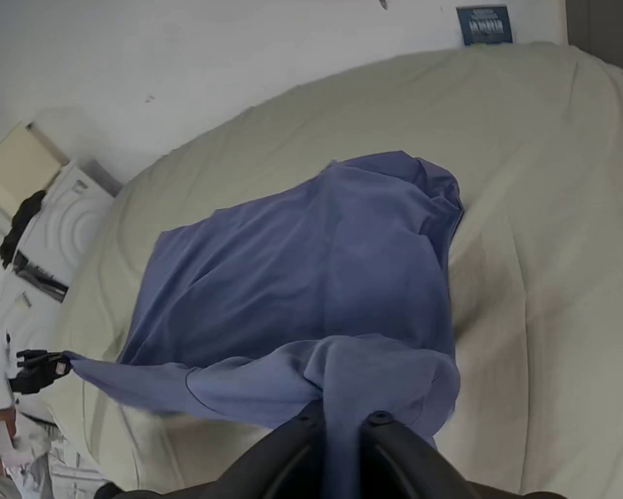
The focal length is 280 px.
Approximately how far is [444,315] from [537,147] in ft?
0.979

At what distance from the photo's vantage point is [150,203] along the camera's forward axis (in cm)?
82.6

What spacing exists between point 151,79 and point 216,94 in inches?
12.36

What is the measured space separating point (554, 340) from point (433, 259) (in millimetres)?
143

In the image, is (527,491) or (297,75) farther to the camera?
(297,75)

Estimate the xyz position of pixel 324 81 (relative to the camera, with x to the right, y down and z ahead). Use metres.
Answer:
(0.027, -0.533, 0.781)

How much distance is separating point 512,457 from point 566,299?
158 mm

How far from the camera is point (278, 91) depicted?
94.2 centimetres

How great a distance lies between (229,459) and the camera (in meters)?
0.248

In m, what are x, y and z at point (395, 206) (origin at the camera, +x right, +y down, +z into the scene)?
(0.087, -0.047, 0.281)

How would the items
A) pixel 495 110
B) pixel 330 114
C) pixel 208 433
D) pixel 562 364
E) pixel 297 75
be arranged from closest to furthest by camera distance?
1. pixel 562 364
2. pixel 208 433
3. pixel 495 110
4. pixel 330 114
5. pixel 297 75

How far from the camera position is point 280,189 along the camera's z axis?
18.92 inches

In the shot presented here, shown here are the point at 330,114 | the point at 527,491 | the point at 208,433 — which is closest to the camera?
the point at 527,491

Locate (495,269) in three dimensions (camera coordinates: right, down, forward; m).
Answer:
(0.186, 0.016, 0.240)

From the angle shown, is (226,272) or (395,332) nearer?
(395,332)

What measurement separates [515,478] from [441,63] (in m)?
0.823

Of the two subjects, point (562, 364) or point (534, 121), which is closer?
point (562, 364)

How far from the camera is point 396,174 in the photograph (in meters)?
0.310

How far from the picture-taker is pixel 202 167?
75.8cm

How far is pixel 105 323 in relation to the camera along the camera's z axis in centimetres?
56.2

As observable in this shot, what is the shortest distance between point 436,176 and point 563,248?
0.552ft

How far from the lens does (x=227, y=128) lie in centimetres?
88.6

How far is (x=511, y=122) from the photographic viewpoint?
1.110 feet
